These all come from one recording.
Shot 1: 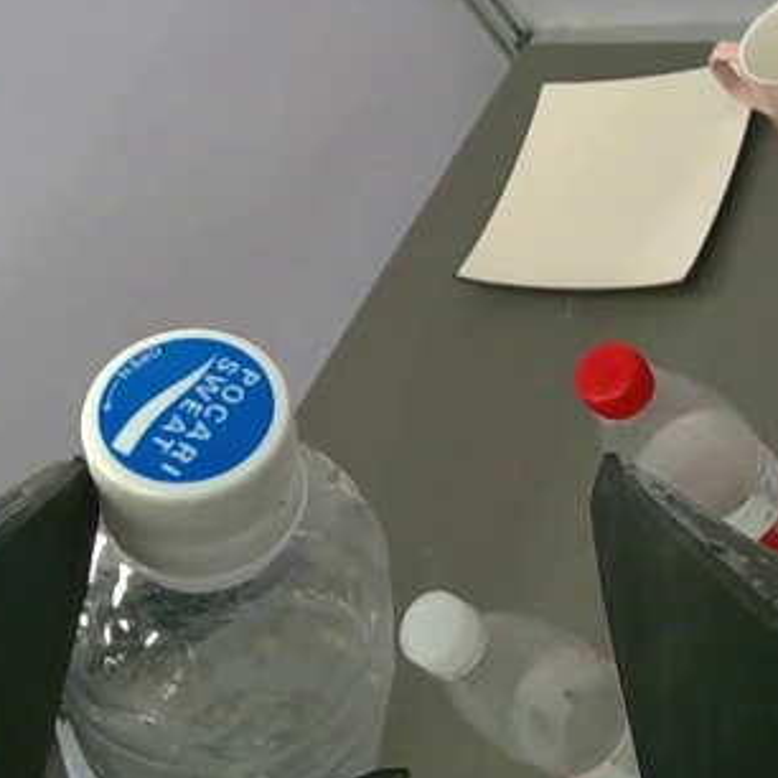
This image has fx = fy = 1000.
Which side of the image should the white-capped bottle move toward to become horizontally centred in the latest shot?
left
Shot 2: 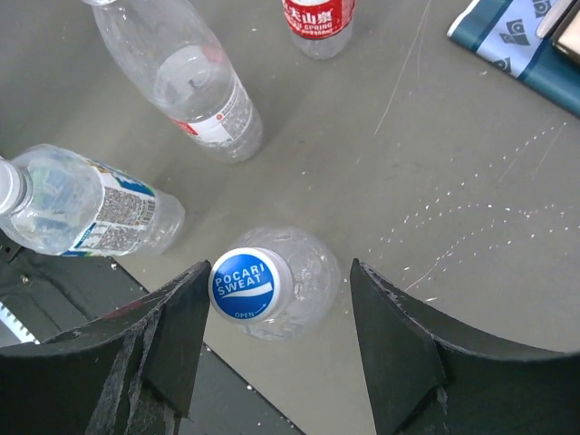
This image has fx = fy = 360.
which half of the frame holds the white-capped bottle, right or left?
left
